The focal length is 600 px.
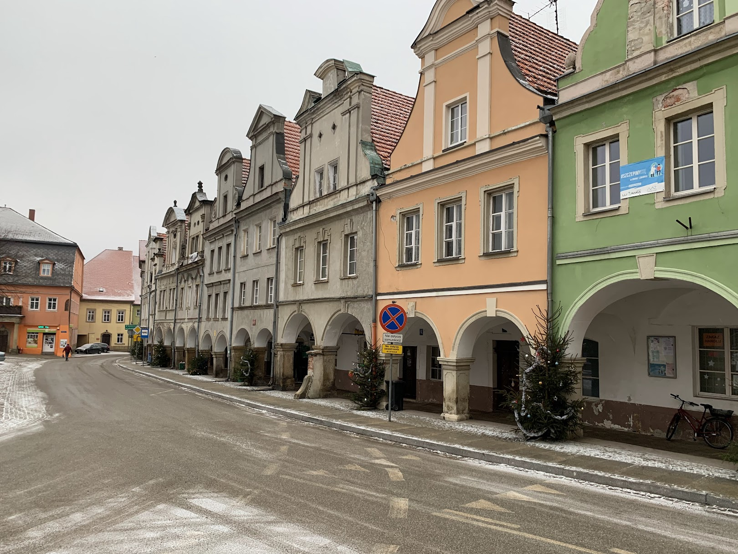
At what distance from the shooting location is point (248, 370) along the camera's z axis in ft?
87.4

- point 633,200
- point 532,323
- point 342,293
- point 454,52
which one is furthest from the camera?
point 342,293

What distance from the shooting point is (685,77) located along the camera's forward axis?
10.7 metres

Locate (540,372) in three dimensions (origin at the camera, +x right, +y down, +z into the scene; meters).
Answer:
(3.52, 1.96, 12.31)

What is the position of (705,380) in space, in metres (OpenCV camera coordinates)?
(6.97, 2.13, 12.44)

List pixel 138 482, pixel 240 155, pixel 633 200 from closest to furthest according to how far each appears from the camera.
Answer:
pixel 138 482 < pixel 633 200 < pixel 240 155

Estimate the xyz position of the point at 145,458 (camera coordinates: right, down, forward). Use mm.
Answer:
(-3821, 3087, 10250)

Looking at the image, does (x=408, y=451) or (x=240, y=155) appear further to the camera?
(x=240, y=155)

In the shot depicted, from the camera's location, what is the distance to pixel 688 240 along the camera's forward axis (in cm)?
1041

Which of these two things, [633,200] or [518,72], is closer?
[633,200]

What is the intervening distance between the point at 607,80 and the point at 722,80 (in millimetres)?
2316

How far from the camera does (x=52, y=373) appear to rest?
34438mm

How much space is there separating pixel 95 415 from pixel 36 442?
4.36 meters

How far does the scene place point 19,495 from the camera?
25.7 ft

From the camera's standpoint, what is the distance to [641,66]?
1145 cm

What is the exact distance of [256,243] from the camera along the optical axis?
28516mm

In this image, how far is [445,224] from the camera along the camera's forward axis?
16516mm

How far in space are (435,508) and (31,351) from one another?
206ft

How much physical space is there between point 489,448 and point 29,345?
197ft

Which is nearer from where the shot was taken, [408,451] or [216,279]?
[408,451]

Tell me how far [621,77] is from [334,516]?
991 centimetres

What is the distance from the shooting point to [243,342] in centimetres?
2986

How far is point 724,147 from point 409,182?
28.7ft
